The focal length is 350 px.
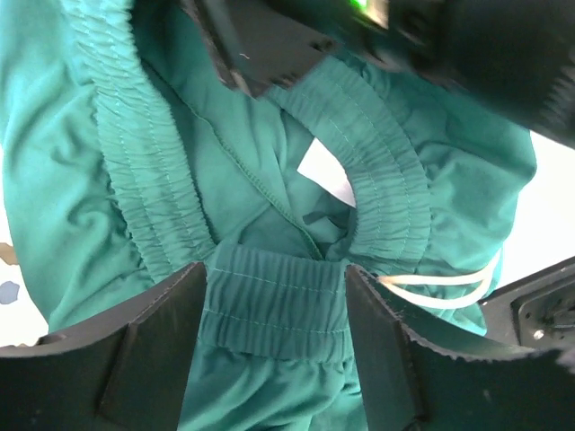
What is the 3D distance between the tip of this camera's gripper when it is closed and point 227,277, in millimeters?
46

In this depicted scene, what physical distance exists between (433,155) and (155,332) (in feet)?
0.614

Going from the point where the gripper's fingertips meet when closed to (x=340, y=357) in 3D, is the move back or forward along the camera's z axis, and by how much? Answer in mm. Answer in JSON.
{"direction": "forward", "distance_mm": 33}

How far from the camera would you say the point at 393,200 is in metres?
0.218

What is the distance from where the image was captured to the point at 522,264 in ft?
1.092

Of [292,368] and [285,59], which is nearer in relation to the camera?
[285,59]

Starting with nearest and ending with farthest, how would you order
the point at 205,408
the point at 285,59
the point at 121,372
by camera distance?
the point at 121,372 < the point at 285,59 < the point at 205,408

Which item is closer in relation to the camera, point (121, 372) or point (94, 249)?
point (121, 372)

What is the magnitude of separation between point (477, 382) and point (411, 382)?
1.06 inches

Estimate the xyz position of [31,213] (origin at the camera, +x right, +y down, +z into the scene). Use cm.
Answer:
(-14.4, -0.3, 19.1)

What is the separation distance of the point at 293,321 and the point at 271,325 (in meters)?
0.011

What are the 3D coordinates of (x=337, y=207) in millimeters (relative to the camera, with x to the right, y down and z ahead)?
(31, -7, 249)

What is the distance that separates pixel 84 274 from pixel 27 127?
86mm

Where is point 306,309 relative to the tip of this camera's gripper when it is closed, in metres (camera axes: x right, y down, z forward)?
(0.015, 0.024, 0.038)

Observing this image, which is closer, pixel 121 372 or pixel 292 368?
pixel 121 372

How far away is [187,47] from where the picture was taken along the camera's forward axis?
0.667 feet

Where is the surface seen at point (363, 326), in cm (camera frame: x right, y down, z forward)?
(2.3, 3.6, 11.6)

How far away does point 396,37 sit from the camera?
63 mm

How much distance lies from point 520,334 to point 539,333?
0.022 meters

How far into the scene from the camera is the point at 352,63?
20.6cm

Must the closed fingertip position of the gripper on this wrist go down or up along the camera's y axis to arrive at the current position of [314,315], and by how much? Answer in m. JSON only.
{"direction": "down", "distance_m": 0.027}

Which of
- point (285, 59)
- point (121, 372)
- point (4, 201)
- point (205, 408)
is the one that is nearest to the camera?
point (121, 372)

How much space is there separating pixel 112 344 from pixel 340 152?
177 millimetres

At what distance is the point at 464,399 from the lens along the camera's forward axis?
0.171 feet

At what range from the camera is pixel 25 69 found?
0.188 metres

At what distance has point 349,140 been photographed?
21.7cm

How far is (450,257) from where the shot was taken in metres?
0.218
